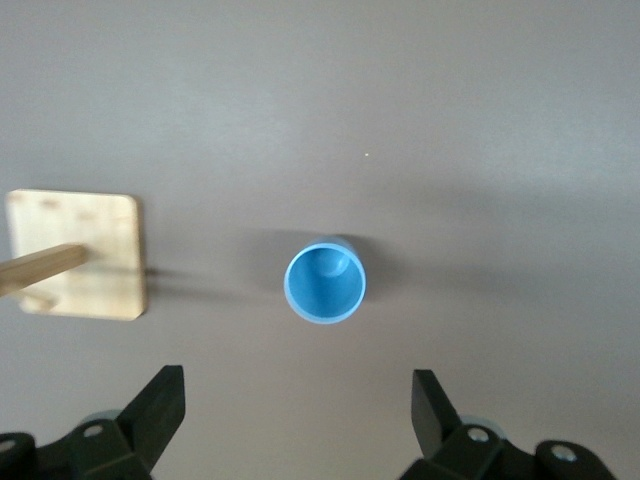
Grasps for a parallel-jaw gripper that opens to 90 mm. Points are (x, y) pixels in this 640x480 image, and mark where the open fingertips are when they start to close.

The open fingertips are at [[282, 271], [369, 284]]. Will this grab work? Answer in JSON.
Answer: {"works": true}

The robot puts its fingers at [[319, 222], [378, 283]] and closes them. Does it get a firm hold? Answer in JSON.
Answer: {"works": false, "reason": "slips"}

